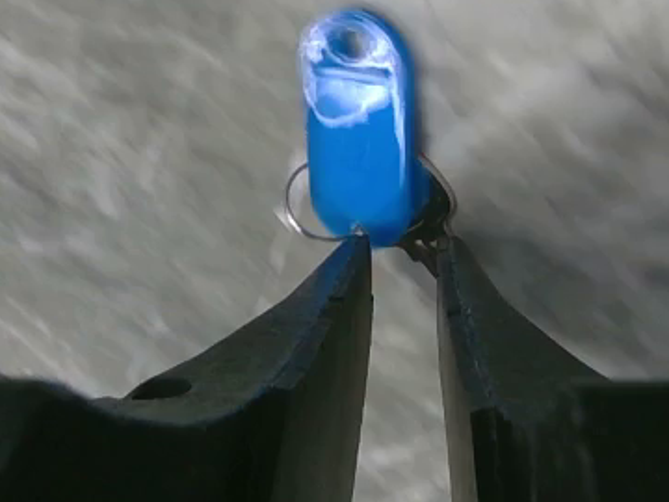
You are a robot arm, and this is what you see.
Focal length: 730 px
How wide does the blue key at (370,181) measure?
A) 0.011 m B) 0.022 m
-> B
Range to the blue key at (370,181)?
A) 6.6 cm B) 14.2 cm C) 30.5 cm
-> B
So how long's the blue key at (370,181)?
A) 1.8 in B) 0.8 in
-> A
